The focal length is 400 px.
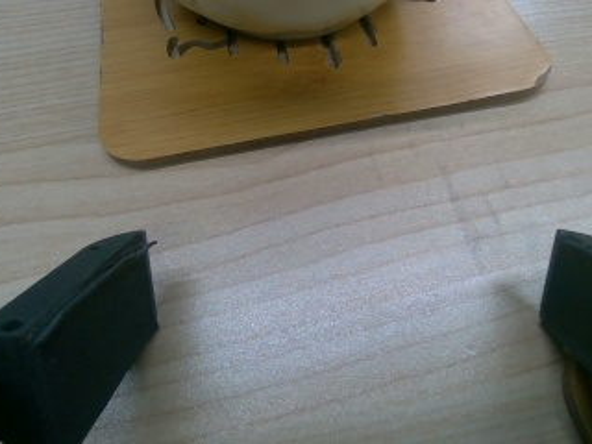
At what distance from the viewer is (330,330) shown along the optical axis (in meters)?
0.095

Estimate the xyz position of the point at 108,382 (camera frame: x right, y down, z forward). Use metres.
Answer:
(-0.033, 0.028, 0.071)

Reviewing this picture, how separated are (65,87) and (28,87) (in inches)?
0.48

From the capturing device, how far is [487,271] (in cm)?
10.0

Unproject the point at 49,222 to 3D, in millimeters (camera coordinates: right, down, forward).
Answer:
(-67, 0, 110)

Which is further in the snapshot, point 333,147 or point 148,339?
point 333,147

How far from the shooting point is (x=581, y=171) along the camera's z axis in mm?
112

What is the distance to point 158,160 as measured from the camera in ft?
0.381

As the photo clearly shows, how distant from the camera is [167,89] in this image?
126 millimetres

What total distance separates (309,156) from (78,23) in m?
0.101

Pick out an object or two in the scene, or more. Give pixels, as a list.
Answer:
- bowl [283, 15]

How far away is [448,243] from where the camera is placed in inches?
4.07

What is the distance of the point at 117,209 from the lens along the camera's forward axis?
11.1 centimetres

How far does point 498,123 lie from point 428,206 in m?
0.039

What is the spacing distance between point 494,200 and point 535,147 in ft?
0.080

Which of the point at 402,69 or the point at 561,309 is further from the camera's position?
the point at 402,69

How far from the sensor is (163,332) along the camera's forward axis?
96mm

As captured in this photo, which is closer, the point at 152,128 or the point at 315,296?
the point at 315,296
